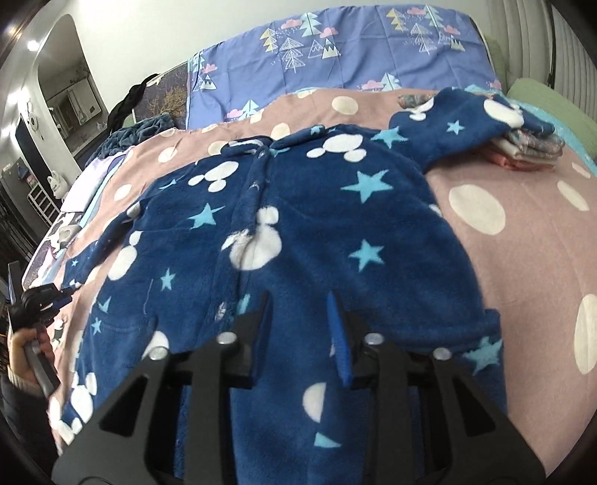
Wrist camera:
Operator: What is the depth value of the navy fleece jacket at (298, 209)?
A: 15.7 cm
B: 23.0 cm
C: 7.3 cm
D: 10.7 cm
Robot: B
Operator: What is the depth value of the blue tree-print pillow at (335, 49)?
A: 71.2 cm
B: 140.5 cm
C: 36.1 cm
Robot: A
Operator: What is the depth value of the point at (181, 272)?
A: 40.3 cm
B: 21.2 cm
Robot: B
